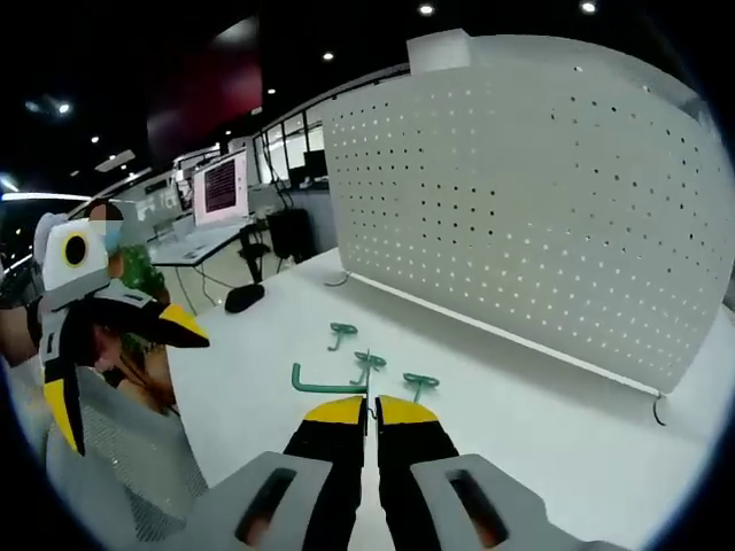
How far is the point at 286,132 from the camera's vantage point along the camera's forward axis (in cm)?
462.5

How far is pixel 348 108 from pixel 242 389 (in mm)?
471

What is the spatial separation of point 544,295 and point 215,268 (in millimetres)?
3492

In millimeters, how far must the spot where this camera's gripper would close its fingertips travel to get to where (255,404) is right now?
229

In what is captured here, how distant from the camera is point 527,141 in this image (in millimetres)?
192

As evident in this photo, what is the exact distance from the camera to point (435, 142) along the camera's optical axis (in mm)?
272

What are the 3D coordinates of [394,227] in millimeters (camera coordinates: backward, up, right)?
(-392, 92, 38)

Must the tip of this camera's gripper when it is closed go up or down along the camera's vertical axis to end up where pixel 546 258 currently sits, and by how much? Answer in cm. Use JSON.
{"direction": "up", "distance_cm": 8.6}

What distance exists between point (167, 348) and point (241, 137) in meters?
6.670

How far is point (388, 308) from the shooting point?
42.3 cm

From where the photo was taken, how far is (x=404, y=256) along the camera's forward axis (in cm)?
40.4

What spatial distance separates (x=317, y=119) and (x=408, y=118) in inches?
197.82

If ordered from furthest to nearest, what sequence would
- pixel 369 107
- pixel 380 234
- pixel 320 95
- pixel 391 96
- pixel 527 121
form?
pixel 320 95, pixel 380 234, pixel 369 107, pixel 391 96, pixel 527 121

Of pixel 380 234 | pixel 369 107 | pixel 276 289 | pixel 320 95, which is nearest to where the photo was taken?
pixel 369 107

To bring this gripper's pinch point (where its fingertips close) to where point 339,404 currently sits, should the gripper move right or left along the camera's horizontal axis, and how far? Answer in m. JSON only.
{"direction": "left", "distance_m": 0.025}

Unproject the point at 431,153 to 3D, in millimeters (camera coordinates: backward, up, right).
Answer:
(-285, 175, 80)

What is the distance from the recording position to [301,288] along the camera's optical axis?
513mm

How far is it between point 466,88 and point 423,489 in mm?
343

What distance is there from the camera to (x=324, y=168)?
8.637 ft

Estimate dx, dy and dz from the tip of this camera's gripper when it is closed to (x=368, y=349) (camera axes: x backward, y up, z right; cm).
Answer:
(-21.1, -3.9, -1.6)

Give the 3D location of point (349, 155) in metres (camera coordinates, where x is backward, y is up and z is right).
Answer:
(-0.384, 0.226, -0.038)

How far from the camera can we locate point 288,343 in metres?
0.361

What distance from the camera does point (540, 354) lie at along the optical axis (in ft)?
0.914

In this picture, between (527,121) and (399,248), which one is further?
(399,248)

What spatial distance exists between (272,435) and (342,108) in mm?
500

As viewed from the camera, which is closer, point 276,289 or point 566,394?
point 566,394

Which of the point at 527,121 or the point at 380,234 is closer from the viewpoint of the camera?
the point at 527,121
